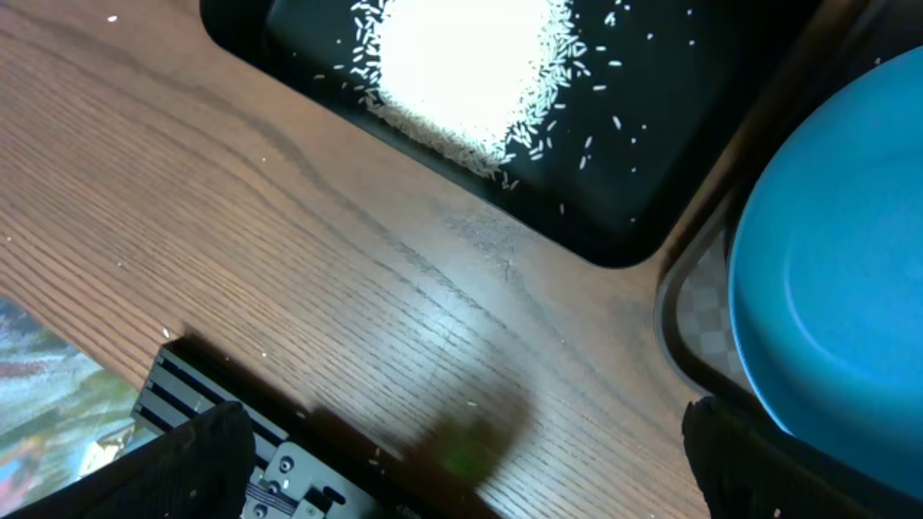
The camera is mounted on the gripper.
<question>Would the part of the small light-blue bowl at (828, 240) survive a crop that discards the left half of the image?
a) yes
b) no</question>
<answer>a</answer>
<question>Is more or less of the black tray at (684, 87) found on the photo's right half than on its left half?
a) more
b) less</question>
<answer>a</answer>
